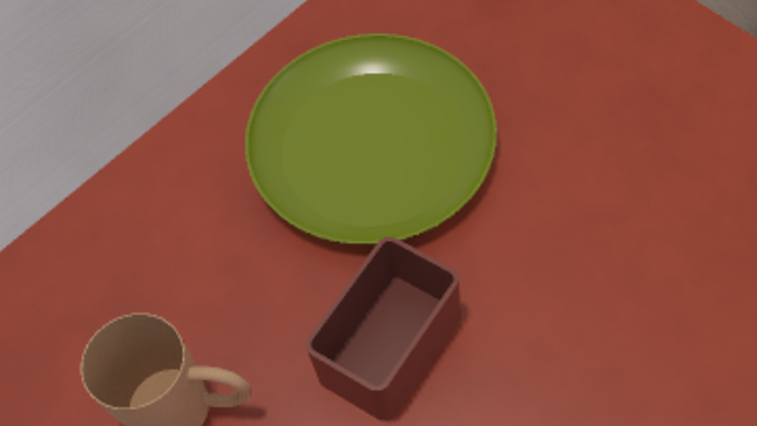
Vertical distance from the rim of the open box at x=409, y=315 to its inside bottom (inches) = 2.5
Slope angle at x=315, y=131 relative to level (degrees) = 0
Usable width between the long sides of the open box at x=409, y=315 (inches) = 2.5
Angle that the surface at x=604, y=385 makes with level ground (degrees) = 0
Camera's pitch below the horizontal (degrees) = 59
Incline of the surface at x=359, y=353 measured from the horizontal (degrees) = 0
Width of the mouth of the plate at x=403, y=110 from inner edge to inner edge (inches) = 8.4
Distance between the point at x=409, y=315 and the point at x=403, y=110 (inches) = 8.1
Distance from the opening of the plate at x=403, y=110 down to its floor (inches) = 0.8
